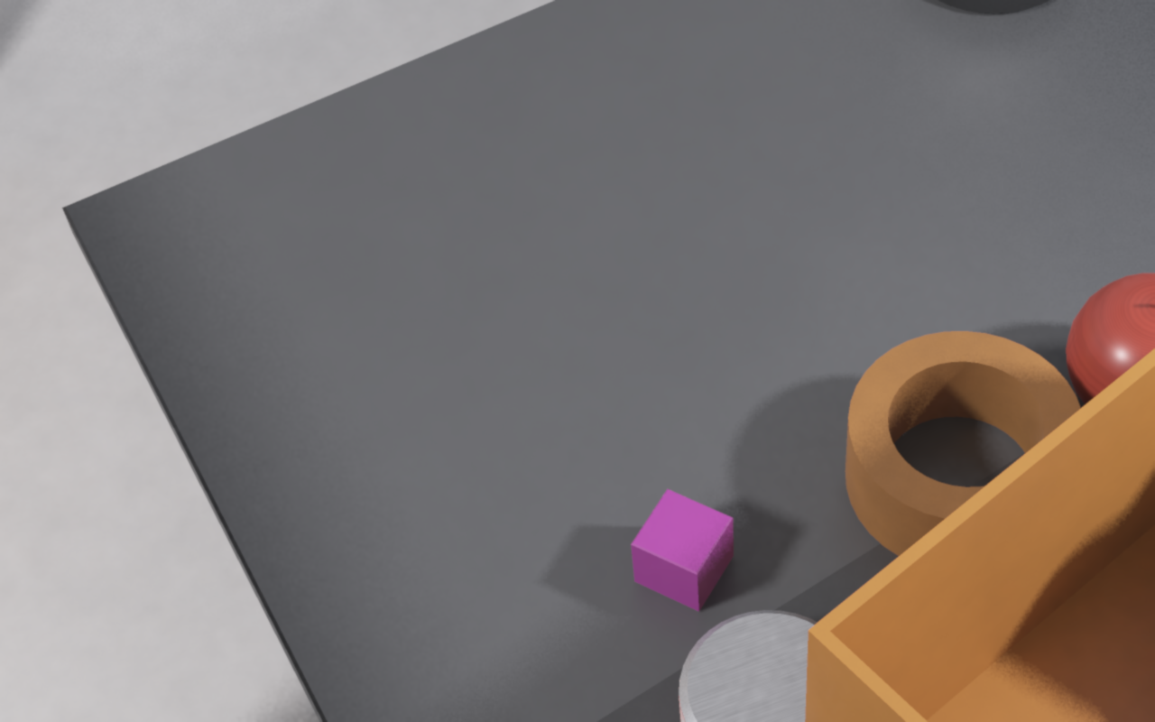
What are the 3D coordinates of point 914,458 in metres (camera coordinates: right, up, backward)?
(0.175, -0.050, -1.053)

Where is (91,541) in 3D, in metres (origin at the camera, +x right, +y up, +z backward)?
(-0.481, -0.178, -2.013)

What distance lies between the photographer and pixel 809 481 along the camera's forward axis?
3.441 feet

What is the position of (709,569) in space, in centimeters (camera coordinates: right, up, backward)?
(6.5, -10.2, -99.4)

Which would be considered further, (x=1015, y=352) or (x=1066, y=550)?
(x=1015, y=352)

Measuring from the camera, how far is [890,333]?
110.2 centimetres

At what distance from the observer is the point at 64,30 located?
2463 millimetres

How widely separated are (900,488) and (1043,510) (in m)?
0.109

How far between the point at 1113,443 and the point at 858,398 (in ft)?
0.516

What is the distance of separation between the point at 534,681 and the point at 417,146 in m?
0.368

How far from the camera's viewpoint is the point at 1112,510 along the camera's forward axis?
0.951 m

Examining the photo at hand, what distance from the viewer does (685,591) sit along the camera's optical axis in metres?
0.998

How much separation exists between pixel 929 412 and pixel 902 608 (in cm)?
23.5

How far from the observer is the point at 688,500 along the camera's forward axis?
3.292 ft

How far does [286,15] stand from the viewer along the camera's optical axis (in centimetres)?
245.0

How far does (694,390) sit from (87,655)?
1.031 meters

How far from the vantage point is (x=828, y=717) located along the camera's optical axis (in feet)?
2.754

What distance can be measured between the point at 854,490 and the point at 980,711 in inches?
5.09

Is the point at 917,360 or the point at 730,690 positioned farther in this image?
the point at 917,360

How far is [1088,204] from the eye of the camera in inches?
45.16
